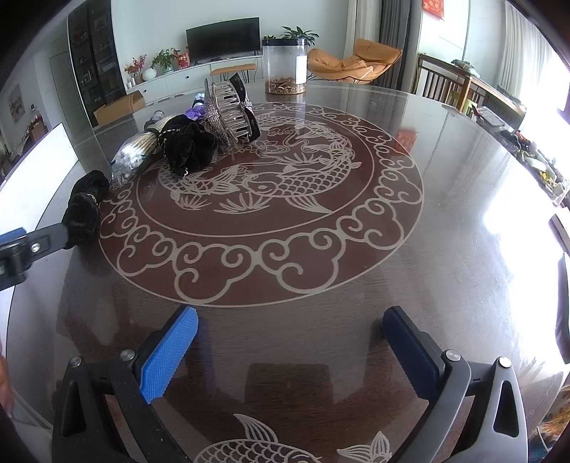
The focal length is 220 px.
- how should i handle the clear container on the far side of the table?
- grip it by the sides and keep it upright
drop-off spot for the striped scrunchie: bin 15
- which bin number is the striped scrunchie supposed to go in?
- it goes in bin 15.
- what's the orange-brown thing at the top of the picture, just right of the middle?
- a lounge chair
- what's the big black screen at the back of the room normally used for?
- it's normally used for watching shows and videos.
- Looking at this photo, what's the depth of the scrunchie @ [189, 146]? No need to be exact. Spell it out.
- Seventeen centimetres.
